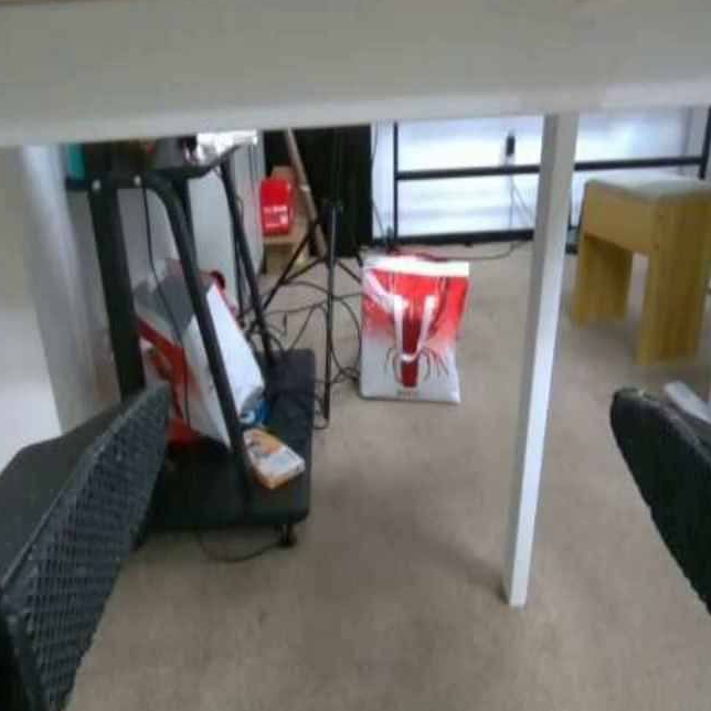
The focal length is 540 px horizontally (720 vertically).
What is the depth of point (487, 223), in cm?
294.0
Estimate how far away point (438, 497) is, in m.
1.21
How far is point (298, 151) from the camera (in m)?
2.74
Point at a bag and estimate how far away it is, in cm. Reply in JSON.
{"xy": [413, 293], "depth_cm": 146.7}
